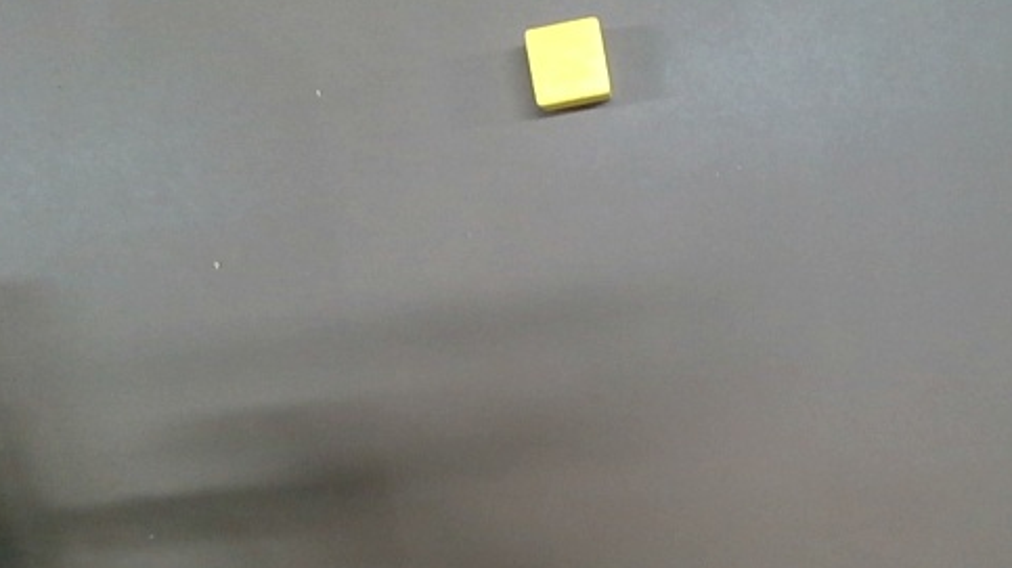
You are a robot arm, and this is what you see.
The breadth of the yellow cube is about 5.0 cm.
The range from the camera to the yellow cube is 53.9 cm.
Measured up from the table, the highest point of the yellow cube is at 4.3 cm.
